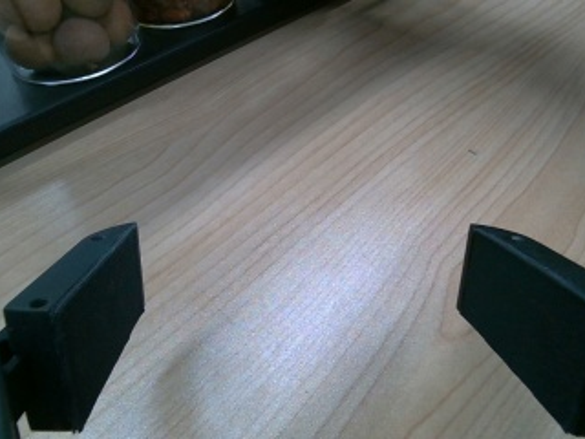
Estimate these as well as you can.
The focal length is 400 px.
Find the distance between the spot at column 567, row 211 and the camera. Give it in centimetres. Digits only.
18.2

Need depth of the spot at column 501, row 117 from the camera. Give it in centimetres. Digits only.
22.7

Check: the spot at column 117, row 244 nearer than 4.1cm to camera? Return a boolean.
False

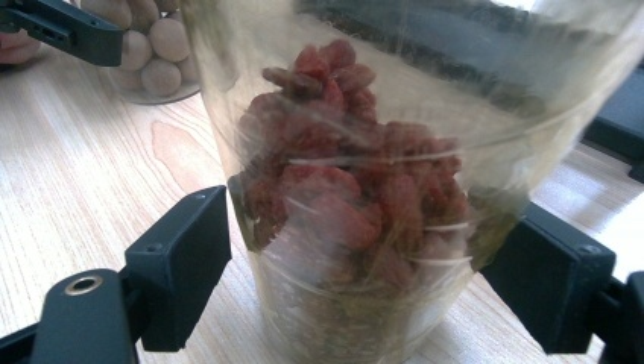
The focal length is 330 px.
Find the distance between the spot at column 140, row 325 and the camera. Give it in centimetres. Digits only.
6.1

Need depth of the spot at column 237, row 326 from the camera. Give it in centimetres. Digits only.
12.6

Check: the spot at column 609, row 120 nearer than 10cm to camera? Return a boolean.
False

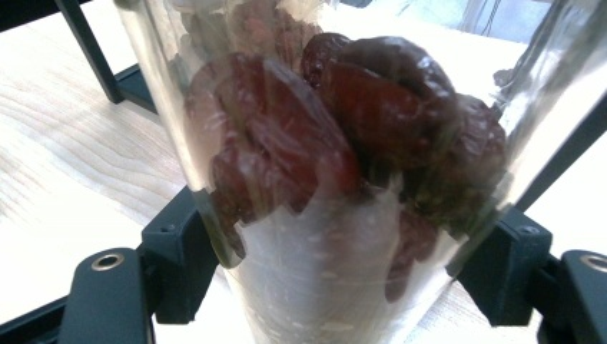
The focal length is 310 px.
Find the distance between the spot at column 29, row 328 and the camera. Give it in centimetres. Digits only.
5.6

Need depth of the spot at column 454, row 311 from the camera. Give it in centimetres. Digits only.
16.9

Check: the spot at column 531, row 245 nearer than 10cm to camera? Return a boolean.
True

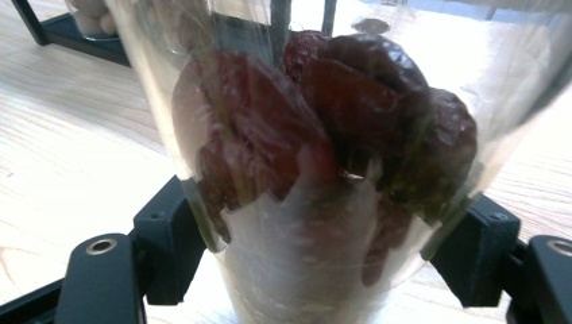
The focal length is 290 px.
Find the distance between the spot at column 68, row 141 and the camera. Give it in centimetres. Digits only.
23.0

Need depth of the spot at column 534, row 230 from the camera. Give it in centimetres. Digits only.
17.6

Check: the spot at column 476, row 240 nearer than 10cm to camera? Return a boolean.
True

